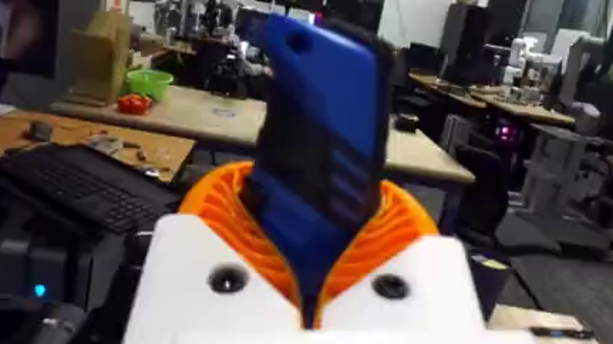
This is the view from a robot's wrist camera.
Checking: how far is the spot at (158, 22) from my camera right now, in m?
5.402
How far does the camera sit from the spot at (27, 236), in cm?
152.2
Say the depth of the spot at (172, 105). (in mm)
2631
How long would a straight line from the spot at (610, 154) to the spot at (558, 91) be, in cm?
74.1
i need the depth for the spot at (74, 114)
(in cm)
210.5
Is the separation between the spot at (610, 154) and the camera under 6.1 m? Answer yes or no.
Yes
